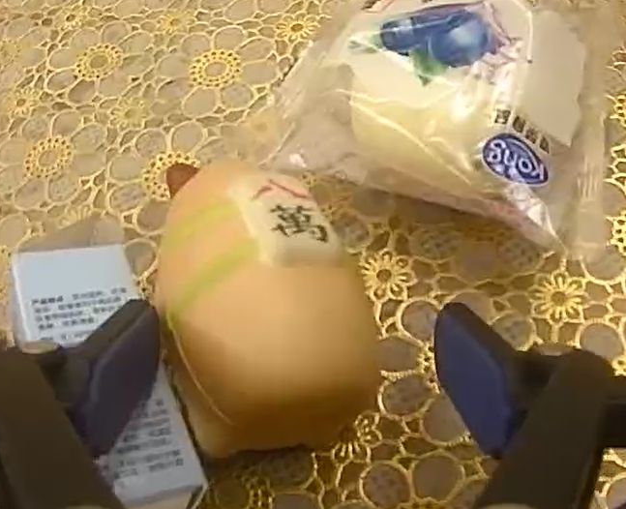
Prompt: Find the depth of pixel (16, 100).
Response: About 0.253 m.

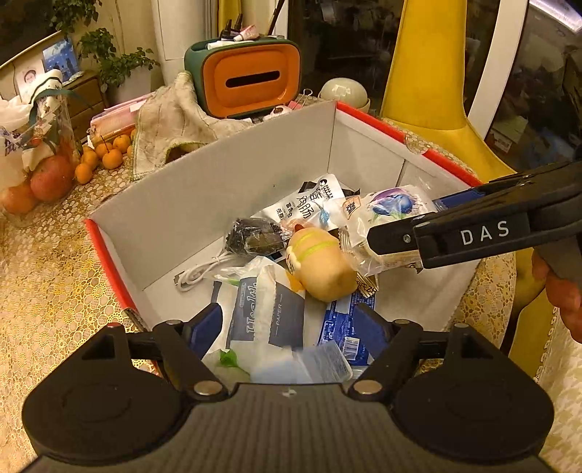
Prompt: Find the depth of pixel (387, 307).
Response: About 0.239 m.

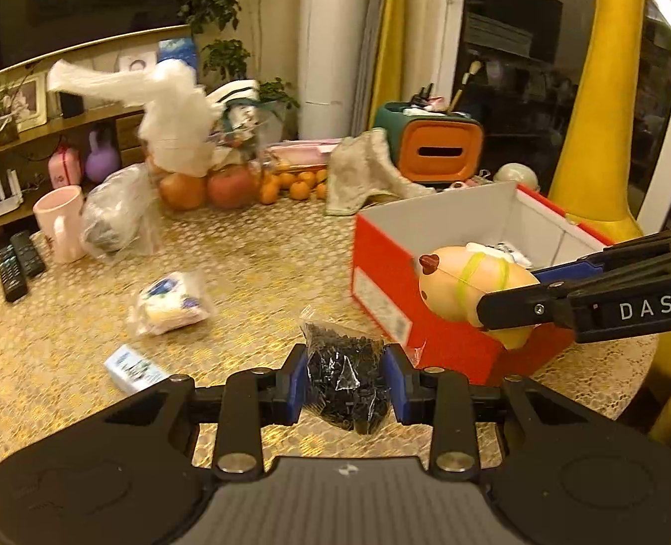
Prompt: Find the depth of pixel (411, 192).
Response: About 0.608 m.

